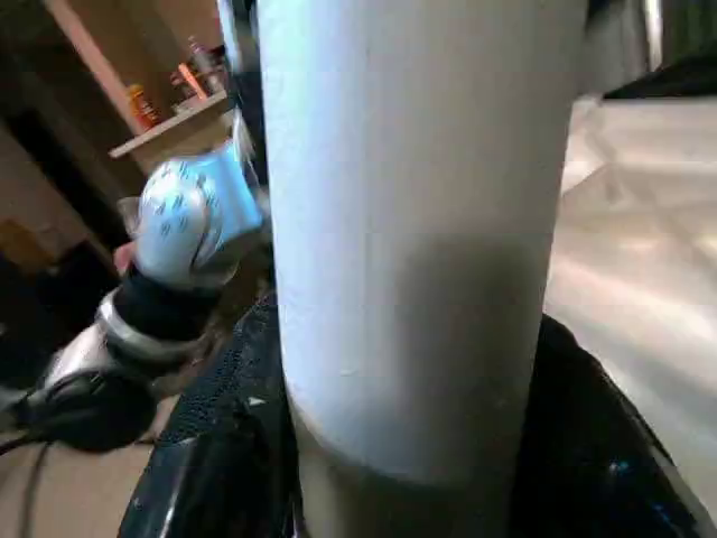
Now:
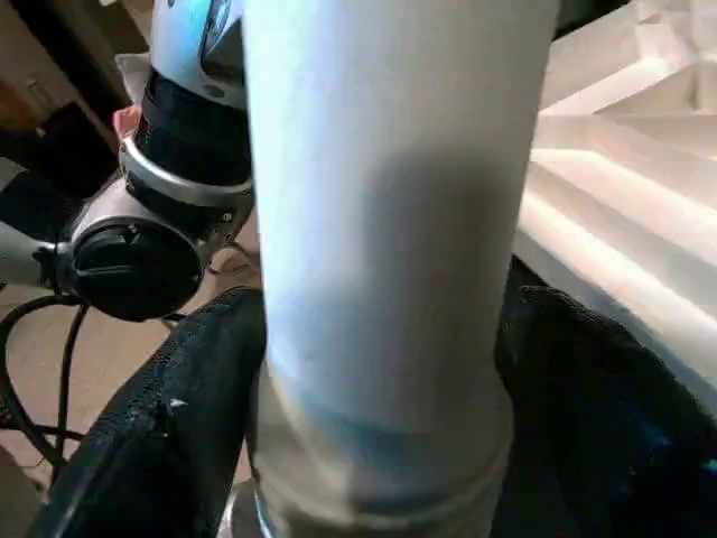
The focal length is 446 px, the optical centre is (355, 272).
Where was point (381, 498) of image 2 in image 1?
out of view
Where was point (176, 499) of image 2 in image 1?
on the gripper
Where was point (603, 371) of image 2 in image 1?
on the gripper
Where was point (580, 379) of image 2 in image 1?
on the gripper
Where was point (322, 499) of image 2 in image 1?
out of view
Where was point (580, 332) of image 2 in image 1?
on the gripper
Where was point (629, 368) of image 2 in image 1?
on the gripper
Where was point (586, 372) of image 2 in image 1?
on the gripper
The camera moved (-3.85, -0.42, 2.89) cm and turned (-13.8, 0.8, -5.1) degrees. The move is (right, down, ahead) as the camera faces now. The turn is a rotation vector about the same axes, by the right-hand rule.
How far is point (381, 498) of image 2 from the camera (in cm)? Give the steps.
Same point in image 1: out of view, so can't triangulate
Estimated depth ≈ 7.1 cm
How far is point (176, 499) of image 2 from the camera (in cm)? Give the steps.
Same point in image 1: it moves with the camera, so can't triangulate
Estimated depth ≈ 6.4 cm
